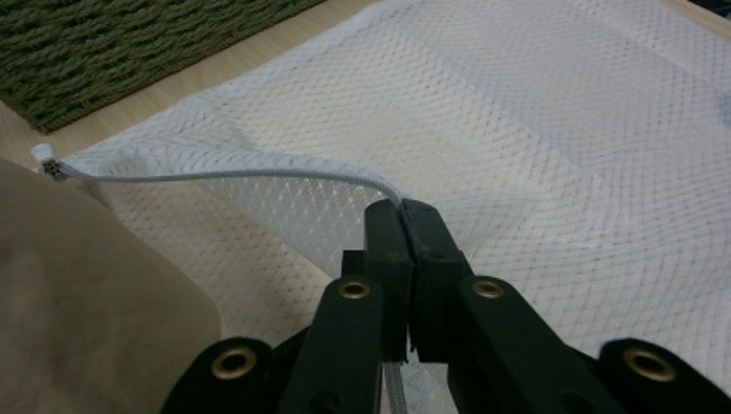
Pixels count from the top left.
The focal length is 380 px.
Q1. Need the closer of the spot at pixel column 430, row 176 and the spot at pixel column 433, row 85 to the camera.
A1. The spot at pixel column 430, row 176 is closer.

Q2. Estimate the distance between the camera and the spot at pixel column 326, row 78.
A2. About 25.3cm.

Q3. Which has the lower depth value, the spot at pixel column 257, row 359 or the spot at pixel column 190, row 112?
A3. the spot at pixel column 257, row 359

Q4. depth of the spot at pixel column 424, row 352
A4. 8.1cm or so.

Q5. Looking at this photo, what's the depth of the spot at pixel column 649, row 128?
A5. The depth is 22.9cm.

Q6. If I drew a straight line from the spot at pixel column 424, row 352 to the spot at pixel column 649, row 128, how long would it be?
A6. About 23.4cm, straight-line.

